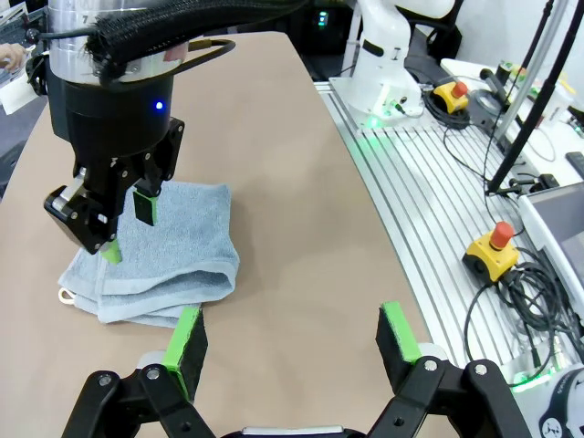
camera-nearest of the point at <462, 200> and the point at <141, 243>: the point at <141, 243>
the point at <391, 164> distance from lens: 69.8 cm
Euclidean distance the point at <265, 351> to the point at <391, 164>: 52.3 cm
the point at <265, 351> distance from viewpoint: 31.8 cm
